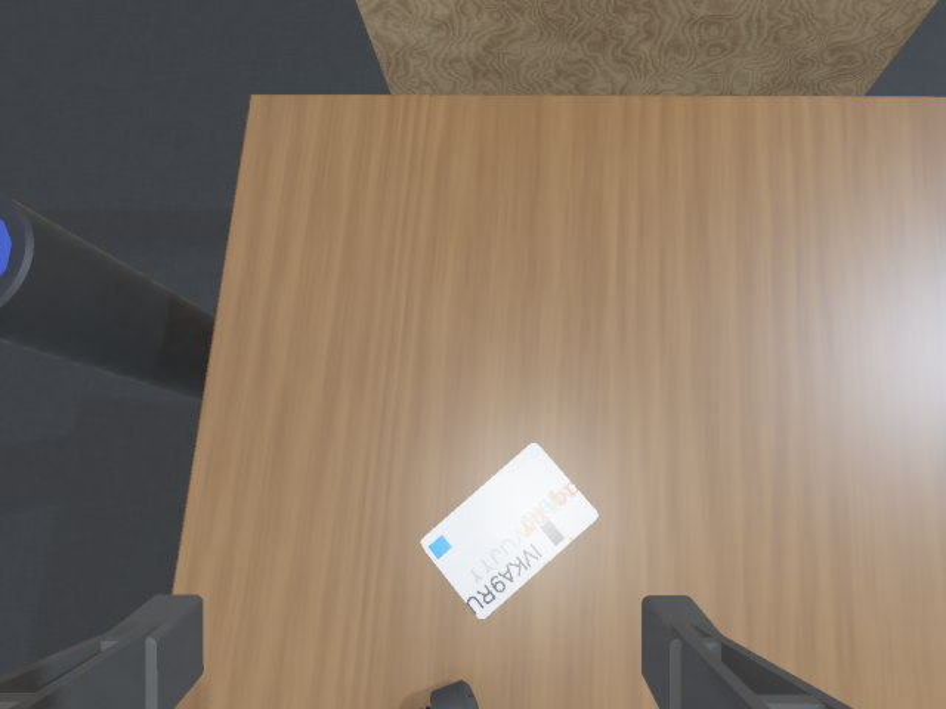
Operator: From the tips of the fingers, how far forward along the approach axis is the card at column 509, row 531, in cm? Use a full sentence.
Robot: Looking down the gripper's axis, the fingertips are behind the card at column 509, row 531 by 24.3 cm.
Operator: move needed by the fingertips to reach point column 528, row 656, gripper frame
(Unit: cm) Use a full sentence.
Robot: For the tool tip to get to point column 528, row 656, move it 3.8 cm right, 11.1 cm down and 22.8 cm forward.
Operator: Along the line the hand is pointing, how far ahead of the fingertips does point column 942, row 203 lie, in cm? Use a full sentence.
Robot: The approach-axis offset between the TCP and point column 942, row 203 is 26.3 cm.
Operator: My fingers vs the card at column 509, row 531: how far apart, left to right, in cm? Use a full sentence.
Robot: To be in line with the card at column 509, row 531, the fingertips should slide 2.8 cm right.
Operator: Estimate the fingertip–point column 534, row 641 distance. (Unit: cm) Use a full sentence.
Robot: The distance separating point column 534, row 641 from the fingertips is 25.5 cm.
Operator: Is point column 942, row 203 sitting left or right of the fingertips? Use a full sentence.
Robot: For alignment with point column 942, row 203, the direction of travel is right.
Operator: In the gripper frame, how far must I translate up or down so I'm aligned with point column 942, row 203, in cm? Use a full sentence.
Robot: For the arm to point straight at point column 942, row 203, its up/down shift in the gripper's own frame is 13.5 cm up.
